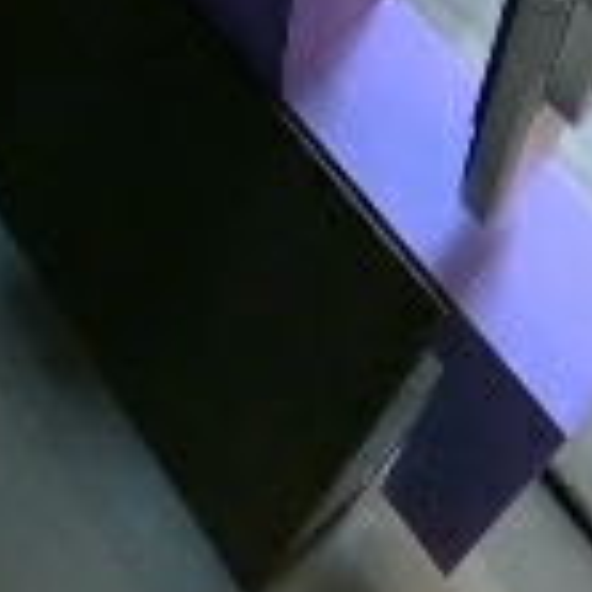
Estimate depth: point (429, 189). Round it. Close to 14 cm.
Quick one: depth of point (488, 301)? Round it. The camera is 14 cm from point (488, 301).
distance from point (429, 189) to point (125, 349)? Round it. Best guess: 6 cm.
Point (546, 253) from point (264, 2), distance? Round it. Around 6 cm, point to point.
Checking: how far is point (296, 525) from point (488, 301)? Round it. Around 4 cm, point to point.
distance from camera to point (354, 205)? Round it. It's about 14 cm away.
